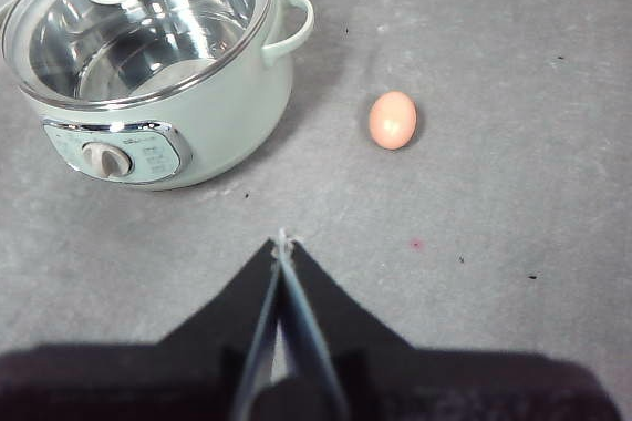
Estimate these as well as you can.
As a diptych made by cutting this image in two, which panel shows the pot near (149, 55), right or left?
Left.
Which direction in the camera image, right or left, would you advise sending the gripper so it ends up farther from the egg near (393, 120)?
Left.
